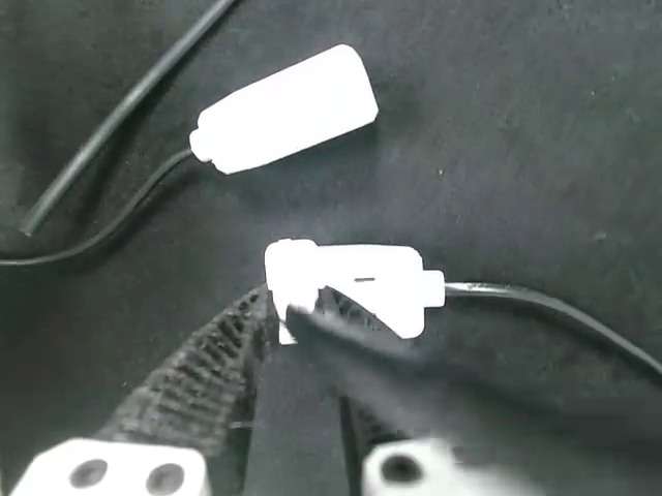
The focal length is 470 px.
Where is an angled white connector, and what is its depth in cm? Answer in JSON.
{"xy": [385, 278], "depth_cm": 13.8}
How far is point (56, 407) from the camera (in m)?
0.177
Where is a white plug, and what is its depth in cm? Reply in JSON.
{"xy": [321, 98], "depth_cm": 12.7}
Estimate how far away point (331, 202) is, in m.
0.159
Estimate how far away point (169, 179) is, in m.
0.161
